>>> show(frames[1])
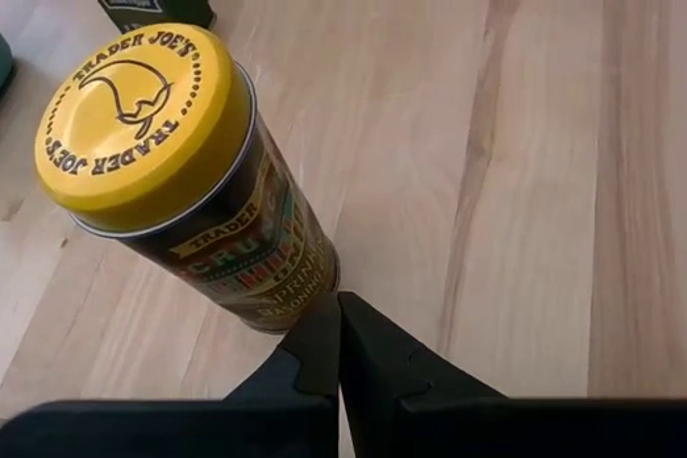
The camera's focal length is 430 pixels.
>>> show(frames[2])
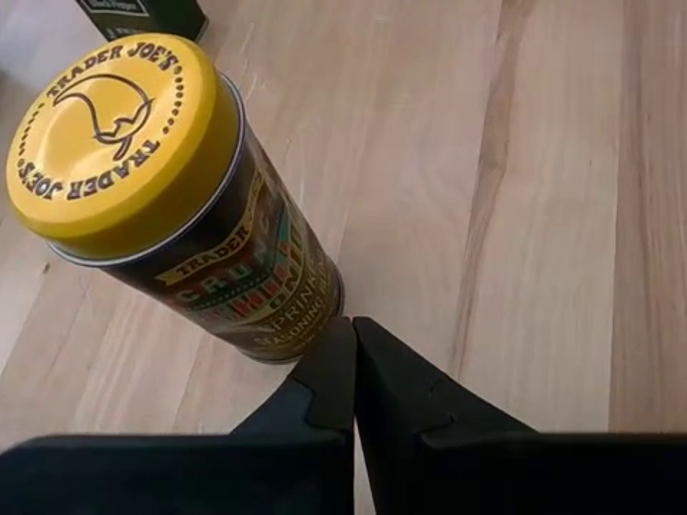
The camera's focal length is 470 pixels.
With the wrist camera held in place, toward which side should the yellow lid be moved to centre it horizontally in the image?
right
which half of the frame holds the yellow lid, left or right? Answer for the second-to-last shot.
left
